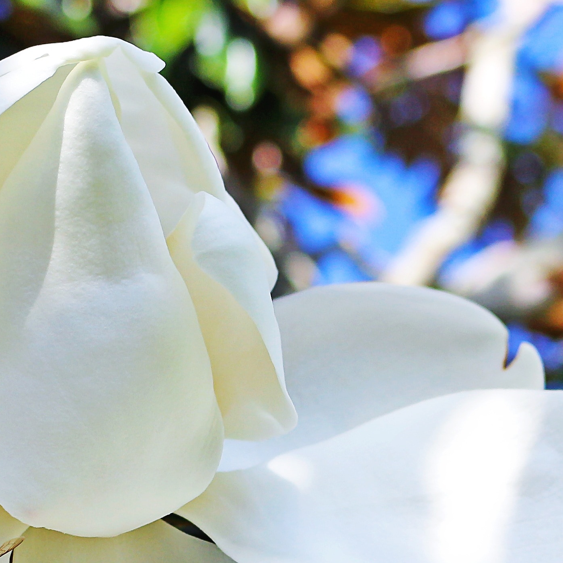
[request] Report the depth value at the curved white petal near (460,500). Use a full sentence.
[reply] The camera sees the curved white petal near (460,500) at a depth of 29.9 cm.
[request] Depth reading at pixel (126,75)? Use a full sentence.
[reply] The estimated depth of pixel (126,75) from the camera is 29.0 cm.
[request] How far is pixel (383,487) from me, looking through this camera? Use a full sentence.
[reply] Relative to the camera, pixel (383,487) sits at a depth of 30.6 cm.
